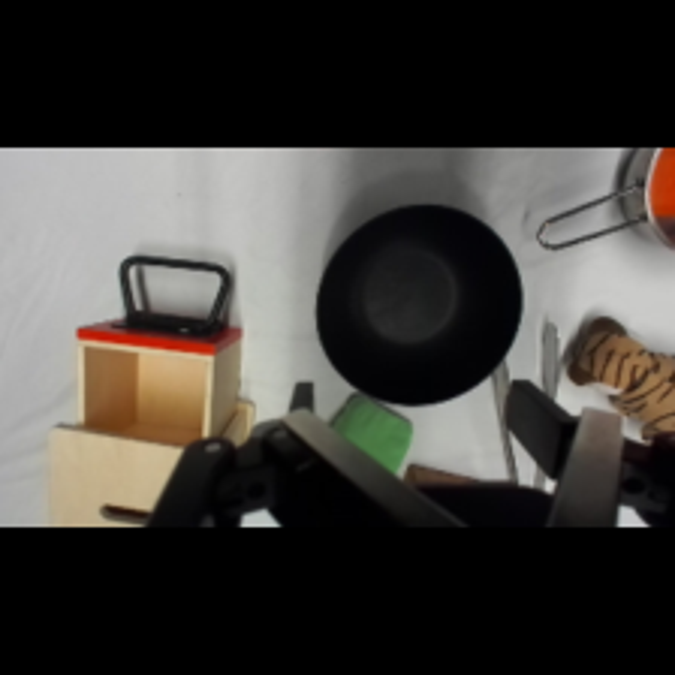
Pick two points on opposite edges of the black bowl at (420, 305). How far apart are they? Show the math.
Real span ≈ 18.0 cm
Edges: (347, 380), (492, 235)
Span in pixels = √((492 - 347)² + (380 - 235)²) = 205 px
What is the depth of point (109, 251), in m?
0.37
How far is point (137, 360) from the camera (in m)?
0.40
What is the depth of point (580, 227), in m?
0.35
